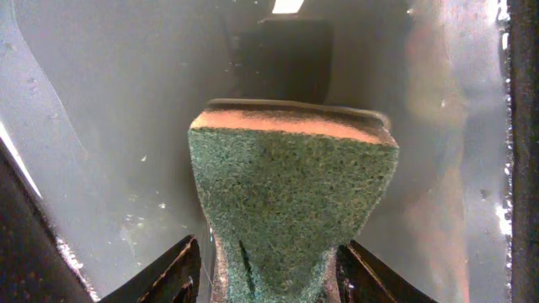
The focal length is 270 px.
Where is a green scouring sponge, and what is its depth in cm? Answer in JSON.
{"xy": [295, 160], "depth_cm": 7.3}
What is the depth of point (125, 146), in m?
0.094
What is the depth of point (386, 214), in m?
0.096
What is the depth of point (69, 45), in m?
0.084
